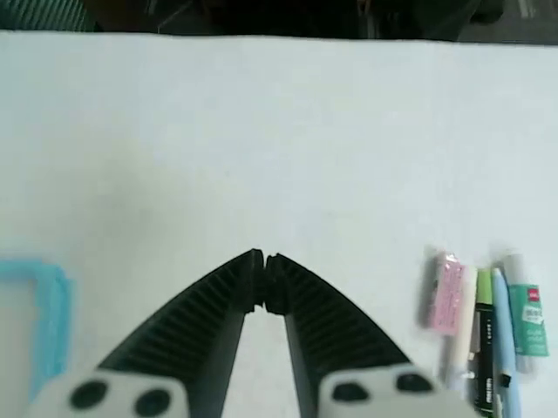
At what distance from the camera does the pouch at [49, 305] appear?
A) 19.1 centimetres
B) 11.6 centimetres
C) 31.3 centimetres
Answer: C) 31.3 centimetres
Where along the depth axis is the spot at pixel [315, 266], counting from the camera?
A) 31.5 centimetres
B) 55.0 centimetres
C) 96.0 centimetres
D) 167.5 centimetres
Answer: A) 31.5 centimetres
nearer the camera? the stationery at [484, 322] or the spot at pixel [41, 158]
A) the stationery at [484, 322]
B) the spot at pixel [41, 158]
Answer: A) the stationery at [484, 322]
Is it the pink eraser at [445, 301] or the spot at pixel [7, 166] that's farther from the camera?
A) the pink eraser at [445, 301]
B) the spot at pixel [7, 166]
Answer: B) the spot at pixel [7, 166]
